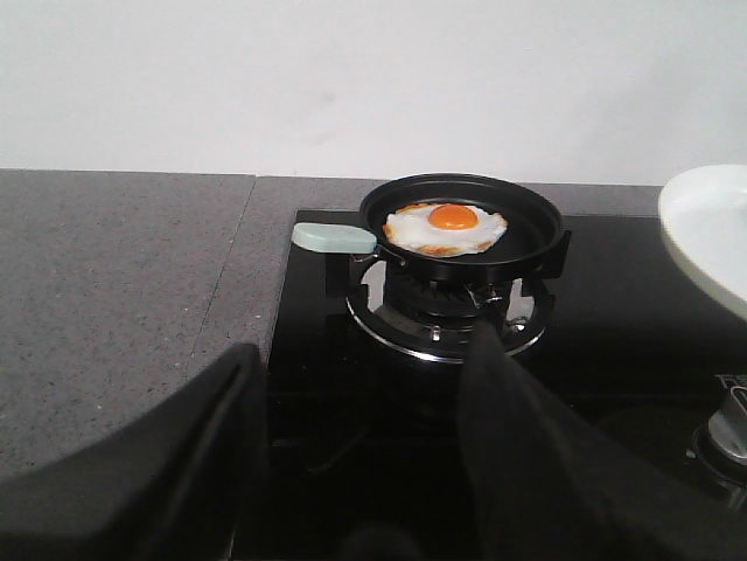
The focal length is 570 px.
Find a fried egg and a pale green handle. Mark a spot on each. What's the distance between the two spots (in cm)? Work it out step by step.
Fried egg: pixel (428, 228), depth ≈ 47.2 cm
Pale green handle: pixel (322, 239), depth ≈ 37.0 cm
Gap across the image ≈ 7.9 cm
Depth gap = 47.2 − 37.0 = 10.2 cm
Distance = √(gap across the image² + depth gap²) = √(7.9² + 10.2²) = 12.9 cm
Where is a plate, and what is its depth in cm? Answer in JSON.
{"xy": [704, 201], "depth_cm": 38.8}
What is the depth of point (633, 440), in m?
0.38
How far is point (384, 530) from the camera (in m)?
0.32
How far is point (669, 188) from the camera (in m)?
0.40
